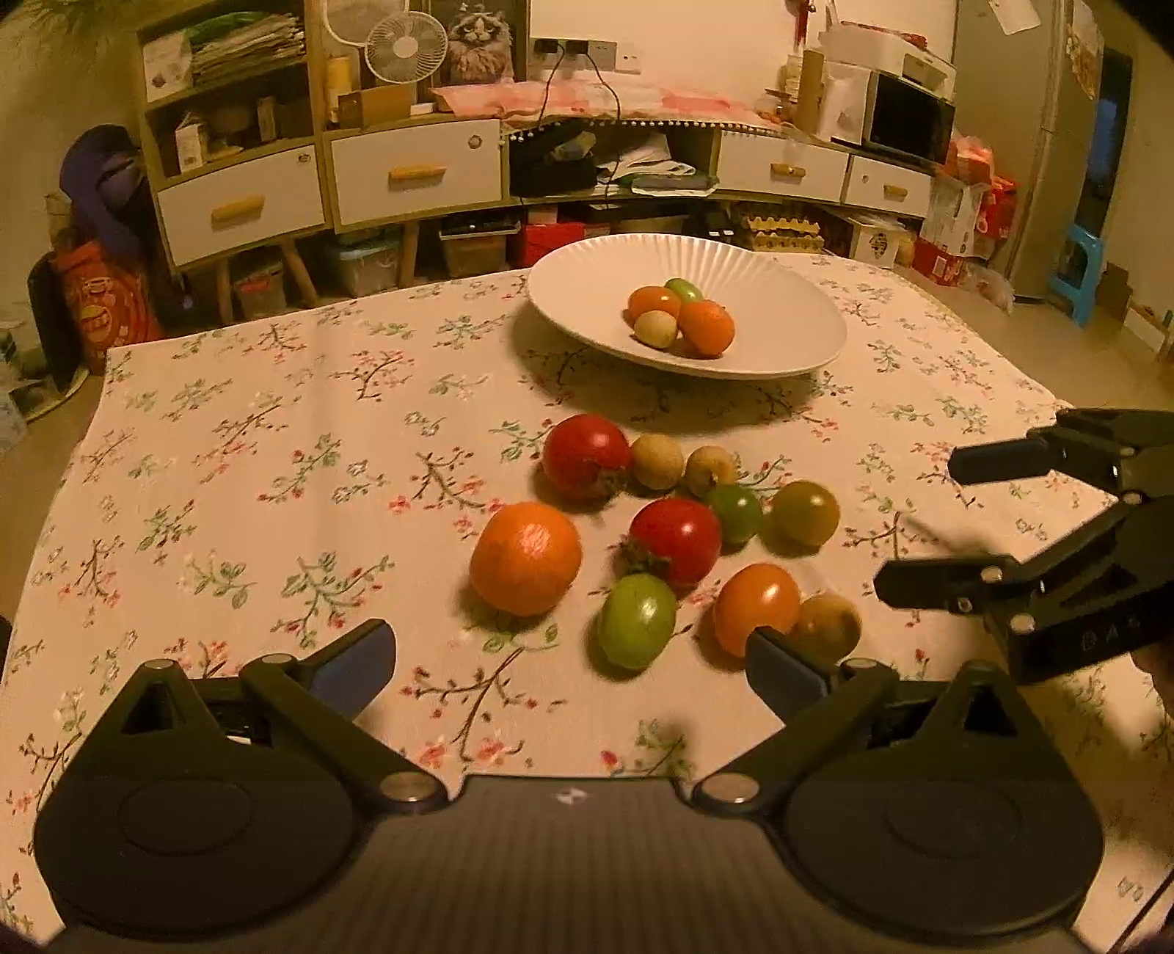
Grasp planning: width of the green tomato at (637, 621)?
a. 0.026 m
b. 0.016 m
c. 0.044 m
a
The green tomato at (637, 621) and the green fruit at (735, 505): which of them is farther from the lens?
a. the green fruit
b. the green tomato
a
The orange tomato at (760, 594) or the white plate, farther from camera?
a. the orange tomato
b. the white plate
b
